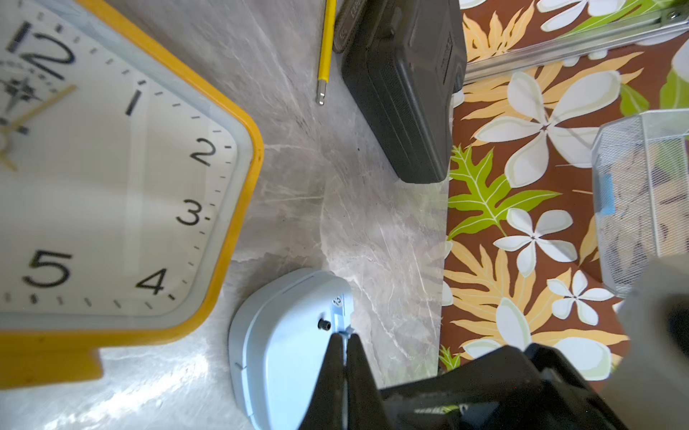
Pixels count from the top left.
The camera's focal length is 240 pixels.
<question>Point (301, 102) is how far from the camera (centimeters)?</question>
<answer>19.6</answer>
<question>Point (378, 191) is how far from the camera (centimeters)?</question>
<answer>30.8</answer>
<question>Point (569, 290) is how far from the camera (centimeters)?</question>
<answer>49.9</answer>
<question>Point (546, 278) is how far from the camera (centimeters)?</question>
<answer>52.3</answer>
<question>Point (612, 294) is how far from the camera (centimeters)?</question>
<answer>46.2</answer>
<question>Point (436, 189) is how far from the camera (centimeters)?</question>
<answer>50.9</answer>
<question>Is point (310, 309) at less than 7 centimetres from the camera? True or false?</question>
<answer>False</answer>
